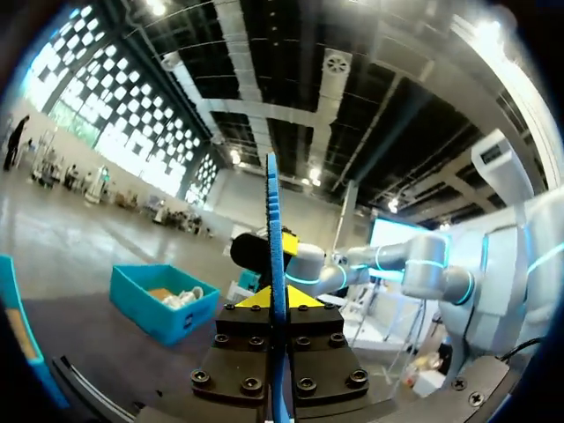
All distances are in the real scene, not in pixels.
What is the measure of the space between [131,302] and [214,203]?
23.764 ft

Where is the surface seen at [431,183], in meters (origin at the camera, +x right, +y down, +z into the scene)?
(4.646, -0.990, 4.288)

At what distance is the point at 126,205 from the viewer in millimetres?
4901

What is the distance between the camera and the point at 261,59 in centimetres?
318.9

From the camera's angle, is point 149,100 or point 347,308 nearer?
point 347,308

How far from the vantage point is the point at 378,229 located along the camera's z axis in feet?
6.196

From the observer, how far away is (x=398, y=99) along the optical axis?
2.791 metres

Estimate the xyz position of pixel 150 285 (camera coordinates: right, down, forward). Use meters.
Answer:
(-0.576, 0.310, 0.635)

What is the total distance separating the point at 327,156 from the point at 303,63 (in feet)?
10.646

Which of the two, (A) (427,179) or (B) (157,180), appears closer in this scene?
(A) (427,179)

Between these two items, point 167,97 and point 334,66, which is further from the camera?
point 167,97

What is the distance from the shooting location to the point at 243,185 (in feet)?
23.979

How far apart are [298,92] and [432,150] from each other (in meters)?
3.733

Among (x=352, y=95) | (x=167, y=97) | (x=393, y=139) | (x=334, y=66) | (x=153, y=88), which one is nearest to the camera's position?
(x=334, y=66)

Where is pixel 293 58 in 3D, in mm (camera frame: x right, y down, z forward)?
(273, -3408, 2965)

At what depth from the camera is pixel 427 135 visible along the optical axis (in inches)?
122.09

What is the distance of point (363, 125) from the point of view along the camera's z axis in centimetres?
402.9

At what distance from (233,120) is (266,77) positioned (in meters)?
2.515

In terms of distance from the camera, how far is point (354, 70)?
8.967ft

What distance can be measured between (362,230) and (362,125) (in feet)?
13.434

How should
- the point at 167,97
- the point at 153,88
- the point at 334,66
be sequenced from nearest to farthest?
the point at 334,66
the point at 153,88
the point at 167,97

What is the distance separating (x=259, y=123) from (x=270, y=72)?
6.278ft

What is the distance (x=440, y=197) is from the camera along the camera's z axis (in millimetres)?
4734
